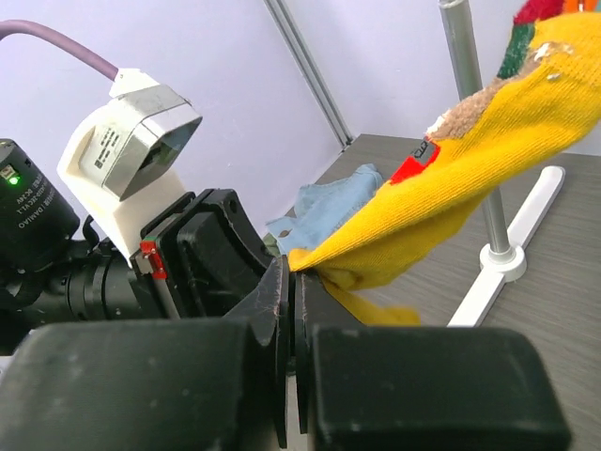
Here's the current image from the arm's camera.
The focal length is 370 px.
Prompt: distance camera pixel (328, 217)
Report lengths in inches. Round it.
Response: 27

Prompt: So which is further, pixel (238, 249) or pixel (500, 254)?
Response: pixel (500, 254)

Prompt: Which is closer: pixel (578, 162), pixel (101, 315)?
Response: pixel (101, 315)

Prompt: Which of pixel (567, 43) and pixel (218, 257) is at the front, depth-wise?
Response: pixel (567, 43)

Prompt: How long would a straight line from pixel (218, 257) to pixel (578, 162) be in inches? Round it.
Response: 25

